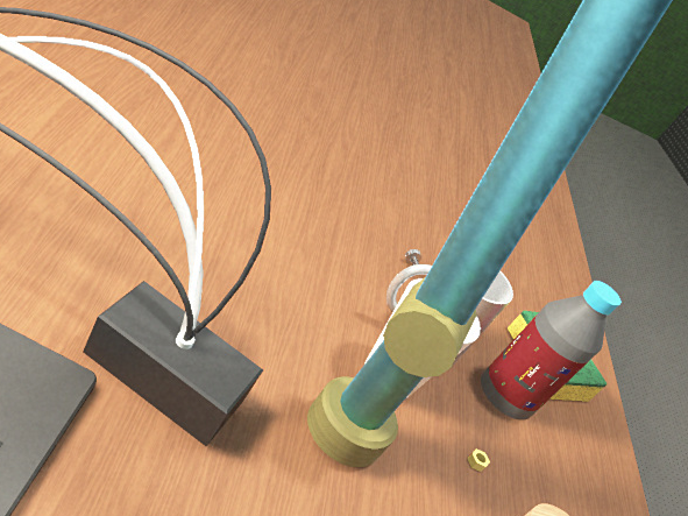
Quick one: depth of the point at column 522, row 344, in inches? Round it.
30 in

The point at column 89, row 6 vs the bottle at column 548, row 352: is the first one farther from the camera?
yes

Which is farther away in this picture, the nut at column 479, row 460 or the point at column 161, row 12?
the point at column 161, row 12

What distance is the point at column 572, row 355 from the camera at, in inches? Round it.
28 in

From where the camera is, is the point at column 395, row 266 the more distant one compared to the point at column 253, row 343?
yes

